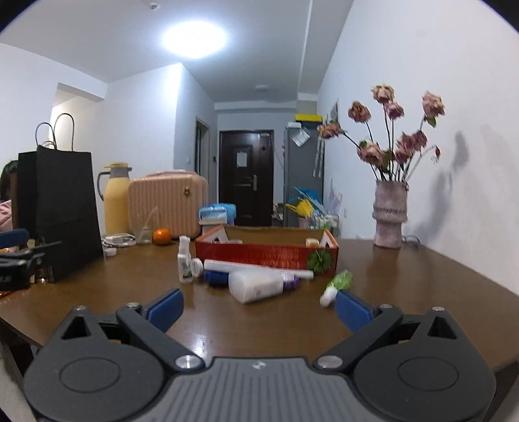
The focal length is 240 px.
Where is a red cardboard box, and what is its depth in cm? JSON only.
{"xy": [266, 255], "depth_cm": 52.6}
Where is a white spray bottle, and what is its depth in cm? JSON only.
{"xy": [185, 260], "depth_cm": 45.8}
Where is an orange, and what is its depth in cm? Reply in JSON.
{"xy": [161, 235], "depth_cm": 75.1}
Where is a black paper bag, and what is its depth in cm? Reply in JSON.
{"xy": [62, 208], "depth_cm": 44.9}
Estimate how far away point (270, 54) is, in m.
2.45
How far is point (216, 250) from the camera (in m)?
0.54
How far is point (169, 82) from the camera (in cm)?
262.1
